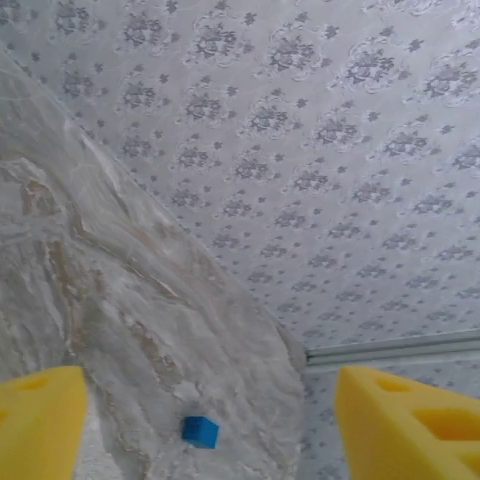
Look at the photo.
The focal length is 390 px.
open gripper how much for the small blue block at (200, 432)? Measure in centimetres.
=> 4.9 centimetres
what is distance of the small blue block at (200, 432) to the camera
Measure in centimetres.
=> 53.6 centimetres
